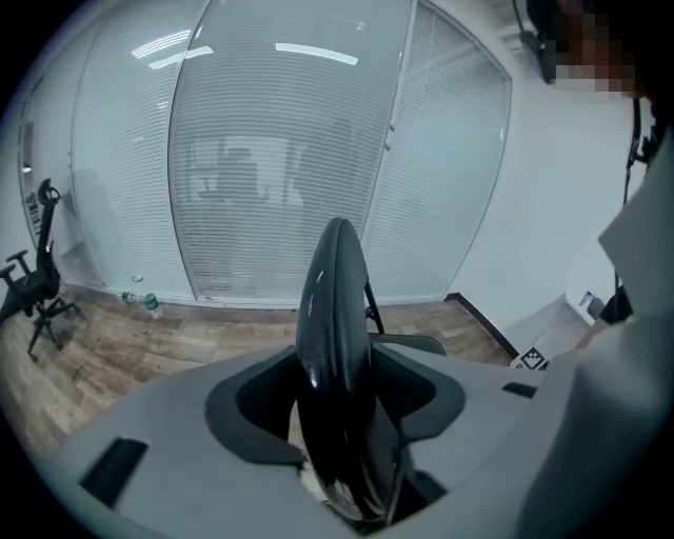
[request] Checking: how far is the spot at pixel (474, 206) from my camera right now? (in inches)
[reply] 42.3 inches
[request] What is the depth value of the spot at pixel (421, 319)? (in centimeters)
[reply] 126.2 centimeters
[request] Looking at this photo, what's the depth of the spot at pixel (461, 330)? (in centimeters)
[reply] 121.8 centimeters
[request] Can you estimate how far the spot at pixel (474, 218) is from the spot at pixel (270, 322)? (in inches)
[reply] 74.6 inches
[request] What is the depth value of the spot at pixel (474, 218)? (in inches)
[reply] 45.0 inches
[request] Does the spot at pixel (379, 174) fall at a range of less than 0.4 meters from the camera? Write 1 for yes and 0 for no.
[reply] 0
